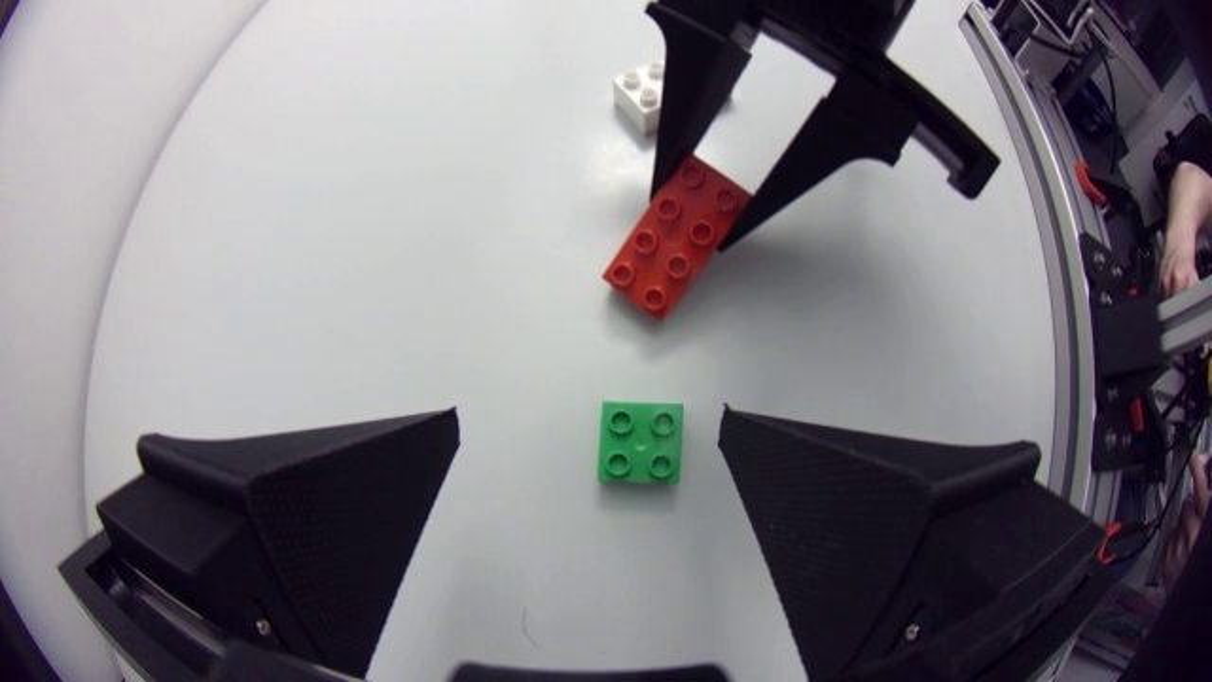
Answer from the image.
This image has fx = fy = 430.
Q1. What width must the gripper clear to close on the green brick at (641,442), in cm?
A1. ~3.1 cm

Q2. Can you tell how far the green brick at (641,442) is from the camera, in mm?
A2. ~155 mm

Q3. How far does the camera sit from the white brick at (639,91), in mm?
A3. ~205 mm

